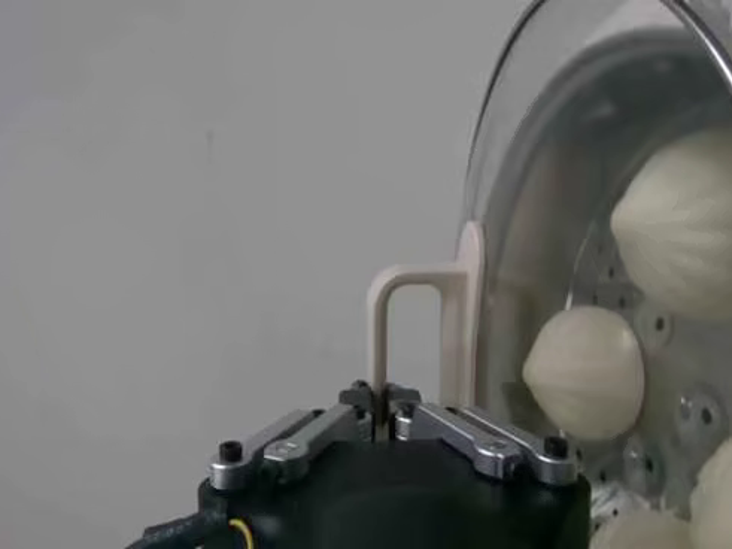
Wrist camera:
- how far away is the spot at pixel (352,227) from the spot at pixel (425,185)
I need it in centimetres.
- 9.2 centimeters
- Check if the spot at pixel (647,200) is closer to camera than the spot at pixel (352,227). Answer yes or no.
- yes
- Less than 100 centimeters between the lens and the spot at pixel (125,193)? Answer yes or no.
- yes
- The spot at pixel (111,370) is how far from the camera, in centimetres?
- 56.4 centimeters
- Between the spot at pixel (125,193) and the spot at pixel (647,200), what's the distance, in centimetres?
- 51.1 centimeters
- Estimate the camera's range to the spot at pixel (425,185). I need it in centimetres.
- 54.1 centimeters
